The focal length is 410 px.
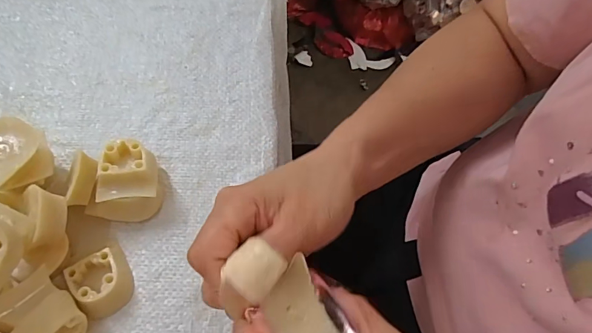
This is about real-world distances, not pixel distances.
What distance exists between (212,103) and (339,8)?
42.16 inches

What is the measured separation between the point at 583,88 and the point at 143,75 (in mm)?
296

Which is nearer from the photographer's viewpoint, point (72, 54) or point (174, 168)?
point (174, 168)

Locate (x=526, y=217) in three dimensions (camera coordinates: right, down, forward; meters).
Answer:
(0.133, 0.029, 0.247)

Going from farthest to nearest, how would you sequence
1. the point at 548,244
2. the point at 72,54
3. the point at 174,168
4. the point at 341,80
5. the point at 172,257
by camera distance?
the point at 341,80, the point at 72,54, the point at 174,168, the point at 172,257, the point at 548,244

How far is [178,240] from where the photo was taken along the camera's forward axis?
273 mm

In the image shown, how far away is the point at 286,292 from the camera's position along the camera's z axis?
19.1 centimetres

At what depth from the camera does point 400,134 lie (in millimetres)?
261

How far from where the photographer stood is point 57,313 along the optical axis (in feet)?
0.720

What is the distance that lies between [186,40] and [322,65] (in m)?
0.927

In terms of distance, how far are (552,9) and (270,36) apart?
0.667ft

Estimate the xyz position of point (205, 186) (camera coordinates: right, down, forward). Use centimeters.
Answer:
(-6.6, 1.5, 29.2)

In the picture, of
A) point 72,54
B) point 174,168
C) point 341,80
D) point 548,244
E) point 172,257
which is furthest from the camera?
point 341,80

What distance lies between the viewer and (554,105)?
23.0cm

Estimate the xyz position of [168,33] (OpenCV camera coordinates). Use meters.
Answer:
(-0.112, -0.116, 0.352)

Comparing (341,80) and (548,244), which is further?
(341,80)

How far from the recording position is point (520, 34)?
0.905 feet

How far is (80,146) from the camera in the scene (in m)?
0.299

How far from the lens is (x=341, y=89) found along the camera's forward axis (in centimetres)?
120.4

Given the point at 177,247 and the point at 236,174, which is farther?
the point at 236,174

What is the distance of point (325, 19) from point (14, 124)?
116.0cm

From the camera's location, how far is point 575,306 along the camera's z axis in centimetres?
21.0
